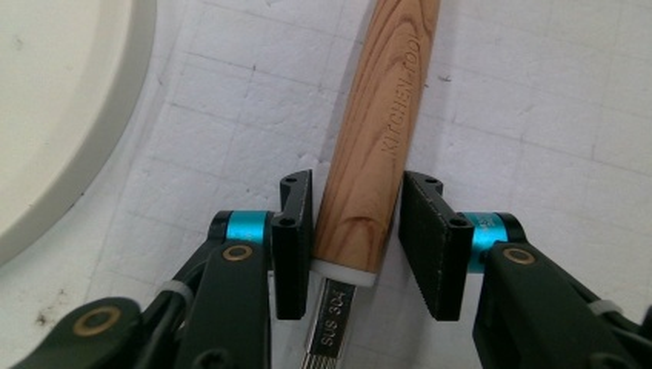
Question: Tell me how far into the scene the handle at 385,114 sits, measured from the camera. Don't use digits.
Answer: Nine centimetres.

Question: How far is point 612,252 from where the picture was taken? Don't use digits.
Answer: Eleven centimetres.

Question: is point 59,162 closer than 7.8 centimetres to the camera
True or false?
Answer: False.

Question: I'd like the distance from the camera to point 635,260. Don't use digits.
Answer: Eleven centimetres.

Question: distance camera point 580,117
Don't use digits.
Answer: Eleven centimetres.

Question: Distance from point 580,117 to point 139,14? Don't use digits.
Answer: Fifteen centimetres.

Question: How far does point 89,16 lie from the point of view of this shot? Don't use digits.
Answer: Eleven centimetres.

Question: Tell me the distance from the viewpoint to point 93,89. Don't use digits.
Answer: Ten centimetres.

